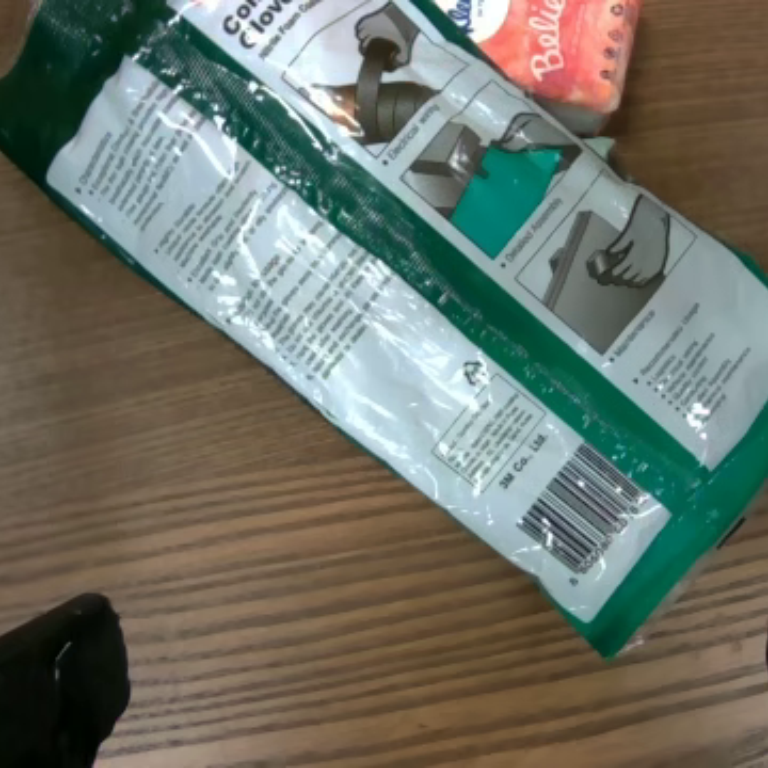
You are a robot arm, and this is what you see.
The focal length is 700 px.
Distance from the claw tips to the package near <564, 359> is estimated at fourteen centimetres.
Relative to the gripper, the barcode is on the right.
